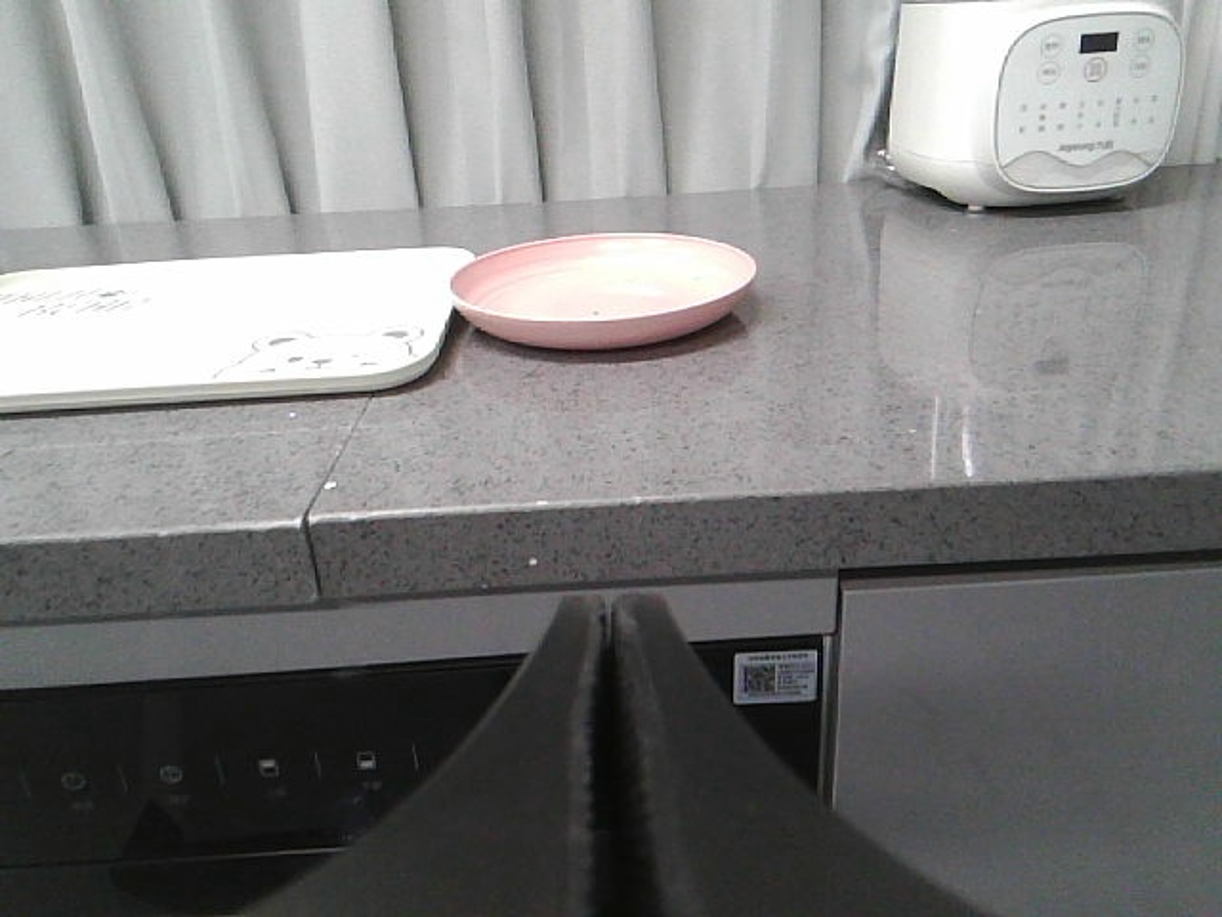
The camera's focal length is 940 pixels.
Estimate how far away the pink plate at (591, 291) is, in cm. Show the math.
True span ≈ 18.8 cm
Edges: (453, 291), (743, 291)
Span in pixels = 743 - 453 = 290 px
Depth = focal length × true span / span in pixels = 940 × 18.8 / 290 = 60.9 cm
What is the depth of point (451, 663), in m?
0.442
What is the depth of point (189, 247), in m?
0.860
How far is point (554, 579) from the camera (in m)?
0.406
